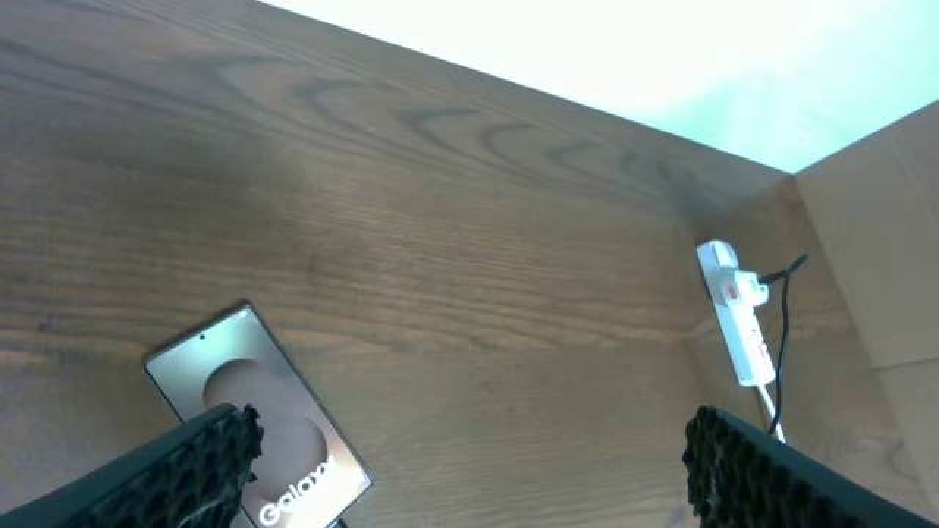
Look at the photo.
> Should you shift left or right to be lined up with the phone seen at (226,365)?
left
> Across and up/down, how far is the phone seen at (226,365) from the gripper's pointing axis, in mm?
left by 171, then down by 135
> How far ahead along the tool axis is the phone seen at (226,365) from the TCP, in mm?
192
